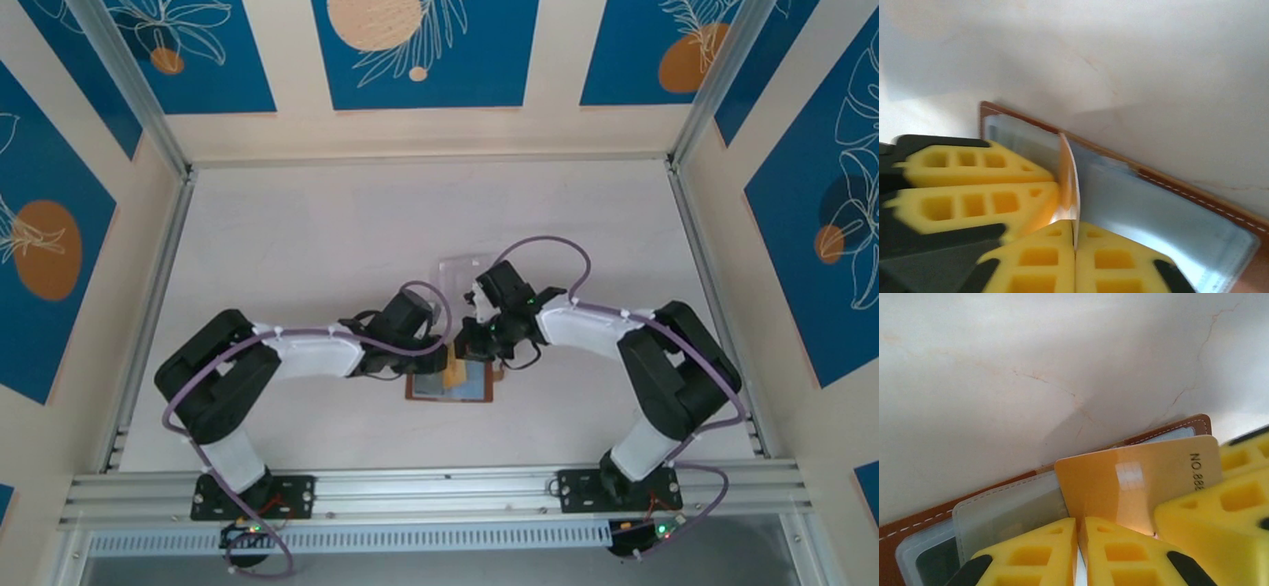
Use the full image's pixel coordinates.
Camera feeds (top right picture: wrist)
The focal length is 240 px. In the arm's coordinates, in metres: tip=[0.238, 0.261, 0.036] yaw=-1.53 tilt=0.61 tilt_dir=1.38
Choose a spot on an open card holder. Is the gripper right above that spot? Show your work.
Open card holder: at (1153, 204)
Spot straight below the gripper: (1103, 206)
Error right in the image ≈ 0.021 m
Error up in the image ≈ 0.009 m
Image right, in the arm's axes = (cos(yaw), sin(yaw)) = (cos(-1.53), sin(-1.53)) = (0.041, -0.999)
Image up, in the arm's axes = (-sin(yaw), cos(yaw)) = (0.999, 0.041)
Move = error right × image right + error up × image up = 0.021 × (0.041, -0.999) + 0.009 × (0.999, 0.041) = (0.010, -0.021) m
New position = tip + move = (0.238, 0.261) + (0.010, -0.021) = (0.248, 0.240) m
Distance to move = √(0.010² + (-0.021)²) = 0.023 m
Lined up (within 0.02 m)? 0.023 ≥ 0.02, so no
